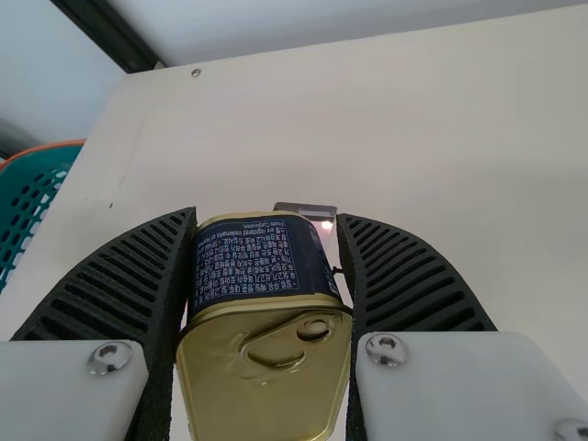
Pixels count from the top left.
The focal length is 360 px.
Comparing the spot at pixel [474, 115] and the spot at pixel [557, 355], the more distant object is the spot at pixel [474, 115].
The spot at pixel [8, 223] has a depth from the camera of 28 inches.
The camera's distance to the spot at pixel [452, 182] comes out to 11 inches.
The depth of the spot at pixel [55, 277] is 17 inches.
